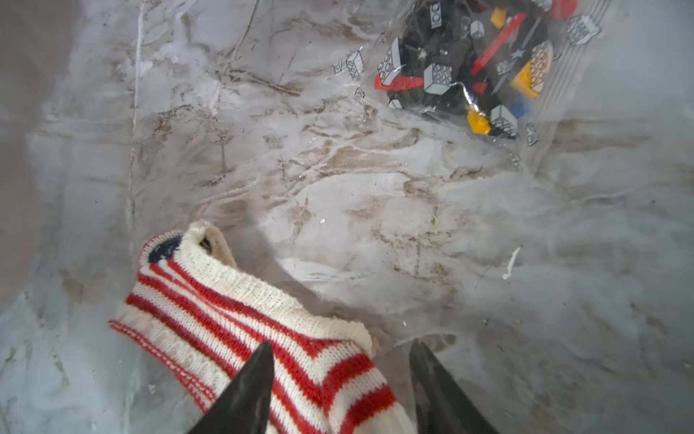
Query: In the approach direction, what's the distance between the fingertips and the red-and-white striped knitted sweater at (198, 312)? I need it in cm. Tell me briefly.
Result: 4.6 cm.
Query: How far should you strafe to line up with the red-and-white striped knitted sweater at (198, 312)? I need it in cm. Tell me briefly.
Result: My estimate is 8.5 cm left.
